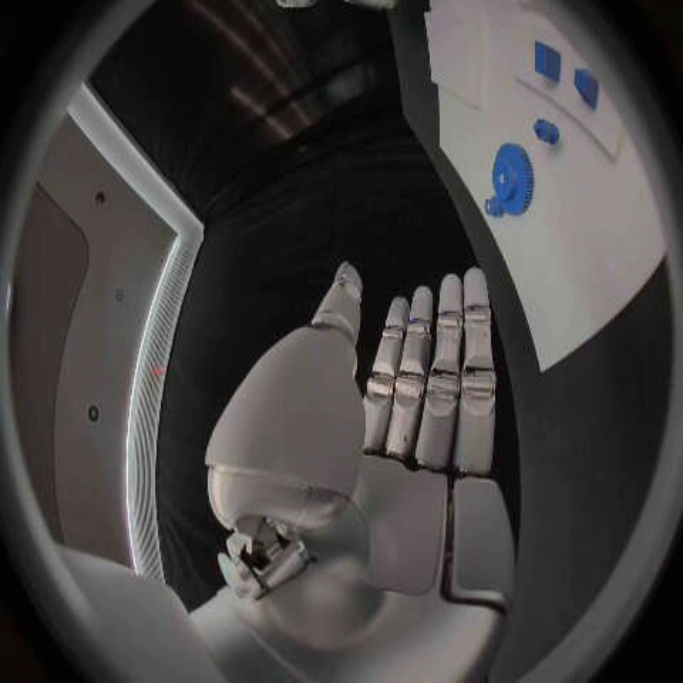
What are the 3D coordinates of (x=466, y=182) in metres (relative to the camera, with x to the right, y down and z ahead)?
(0.198, -0.208, 0.233)

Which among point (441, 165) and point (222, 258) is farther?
point (222, 258)

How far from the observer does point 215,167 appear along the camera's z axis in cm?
112.2

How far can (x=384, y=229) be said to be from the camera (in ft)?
2.592

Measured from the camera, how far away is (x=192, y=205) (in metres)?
1.353

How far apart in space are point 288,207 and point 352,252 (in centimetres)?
61.9

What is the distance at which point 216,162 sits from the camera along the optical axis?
1.095 metres

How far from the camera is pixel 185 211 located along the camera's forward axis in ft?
4.389

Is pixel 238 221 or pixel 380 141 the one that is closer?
pixel 380 141

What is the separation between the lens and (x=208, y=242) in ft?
4.672

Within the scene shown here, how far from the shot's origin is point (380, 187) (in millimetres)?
877

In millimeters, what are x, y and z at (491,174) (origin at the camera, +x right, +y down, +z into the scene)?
(181, -166, 159)

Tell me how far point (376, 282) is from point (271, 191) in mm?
1136

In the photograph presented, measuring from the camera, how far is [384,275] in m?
0.728

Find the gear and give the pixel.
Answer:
[510,178]

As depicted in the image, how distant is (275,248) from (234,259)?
1.260 ft

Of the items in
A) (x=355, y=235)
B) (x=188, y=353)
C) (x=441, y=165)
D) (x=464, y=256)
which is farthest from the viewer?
(x=188, y=353)

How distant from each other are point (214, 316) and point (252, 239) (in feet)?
1.554
